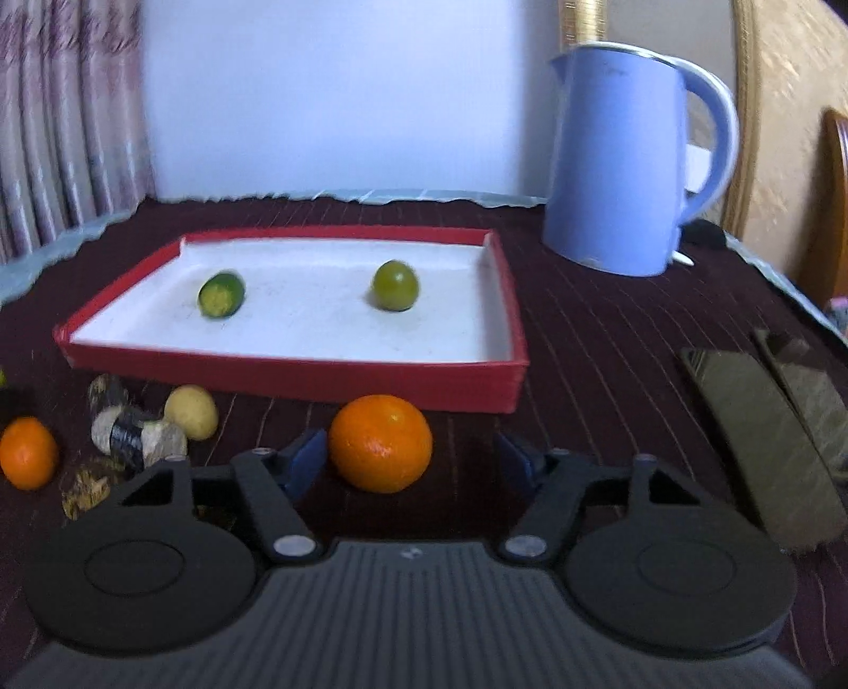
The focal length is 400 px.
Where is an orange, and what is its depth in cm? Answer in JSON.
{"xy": [381, 439], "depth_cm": 13.1}
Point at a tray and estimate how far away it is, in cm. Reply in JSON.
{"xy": [307, 333], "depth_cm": 26.3}
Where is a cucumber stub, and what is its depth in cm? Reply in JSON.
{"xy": [222, 292], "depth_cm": 27.4}
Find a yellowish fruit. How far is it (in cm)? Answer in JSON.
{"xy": [190, 407], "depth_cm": 17.5}
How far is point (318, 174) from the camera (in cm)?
91.6
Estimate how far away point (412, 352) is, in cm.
24.4
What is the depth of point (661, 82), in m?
0.259
